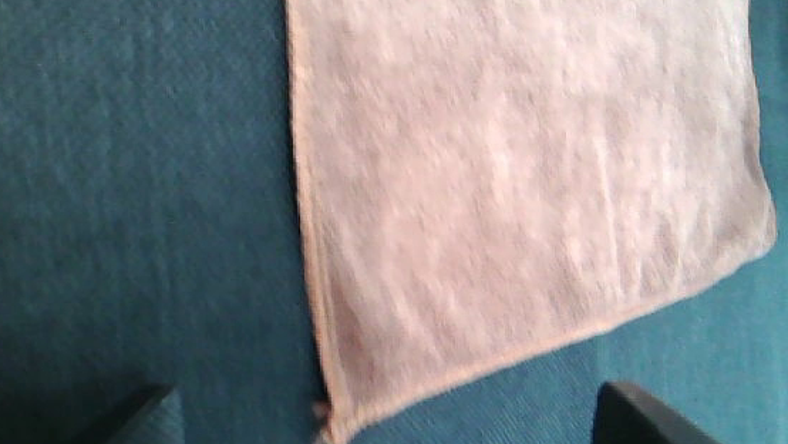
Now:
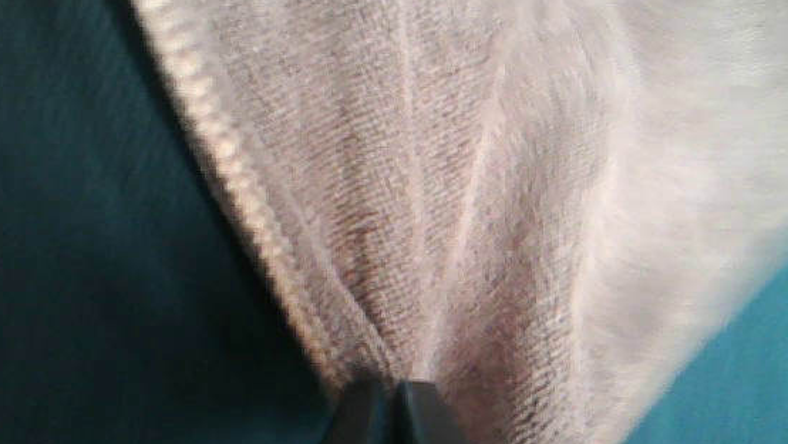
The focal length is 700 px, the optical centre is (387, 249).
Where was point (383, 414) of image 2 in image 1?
on the gripper
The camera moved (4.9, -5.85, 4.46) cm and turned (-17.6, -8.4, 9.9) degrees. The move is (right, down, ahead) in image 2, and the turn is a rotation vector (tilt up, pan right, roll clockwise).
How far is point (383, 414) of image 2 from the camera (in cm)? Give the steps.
In image 1: it moves with the camera, so can't triangulate
Estimated depth ≈ 10.3 cm
